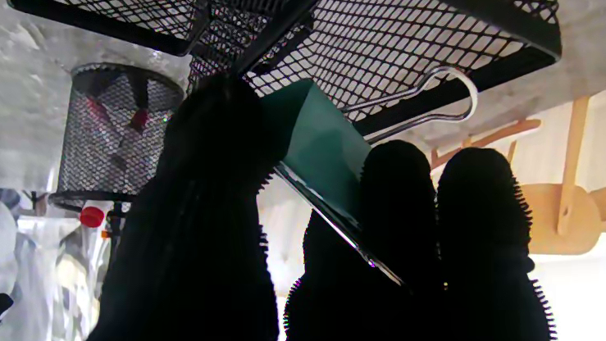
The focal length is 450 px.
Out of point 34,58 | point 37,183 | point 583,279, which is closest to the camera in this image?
point 583,279

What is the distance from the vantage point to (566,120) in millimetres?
334

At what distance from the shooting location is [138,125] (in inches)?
12.83

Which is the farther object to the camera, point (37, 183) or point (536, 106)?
point (37, 183)

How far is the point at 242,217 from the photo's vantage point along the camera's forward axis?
83 mm

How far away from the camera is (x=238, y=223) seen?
0.268 feet

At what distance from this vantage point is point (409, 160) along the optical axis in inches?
4.69

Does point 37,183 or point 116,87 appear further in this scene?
point 37,183

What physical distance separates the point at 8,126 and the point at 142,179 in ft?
0.80

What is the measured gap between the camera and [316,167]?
0.374ft

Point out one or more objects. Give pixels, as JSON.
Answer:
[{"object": "green clip", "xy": [316, 146]}]

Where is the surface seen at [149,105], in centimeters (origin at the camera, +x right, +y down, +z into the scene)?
(-10.9, -4.6, 33.4)

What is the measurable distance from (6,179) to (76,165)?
21.29 inches

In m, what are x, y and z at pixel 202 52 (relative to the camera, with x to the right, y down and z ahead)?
(-0.031, -0.037, 0.148)

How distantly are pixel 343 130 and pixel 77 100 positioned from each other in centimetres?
28.3

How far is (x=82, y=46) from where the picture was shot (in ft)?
1.00

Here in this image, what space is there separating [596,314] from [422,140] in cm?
22.6

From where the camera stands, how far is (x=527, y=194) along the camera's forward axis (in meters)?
0.34
